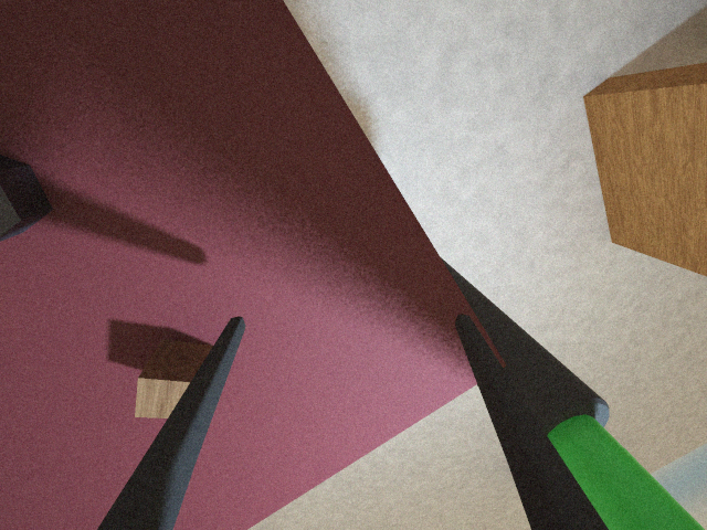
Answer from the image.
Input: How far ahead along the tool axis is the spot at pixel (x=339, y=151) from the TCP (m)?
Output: 0.052 m
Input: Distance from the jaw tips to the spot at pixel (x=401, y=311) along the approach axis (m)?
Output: 0.042 m
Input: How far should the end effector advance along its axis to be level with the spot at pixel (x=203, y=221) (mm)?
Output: 35 mm
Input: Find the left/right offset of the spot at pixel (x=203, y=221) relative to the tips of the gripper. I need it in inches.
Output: 2.9 in to the left
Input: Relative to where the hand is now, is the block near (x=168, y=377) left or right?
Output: Left
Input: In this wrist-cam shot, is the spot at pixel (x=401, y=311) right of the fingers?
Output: Yes
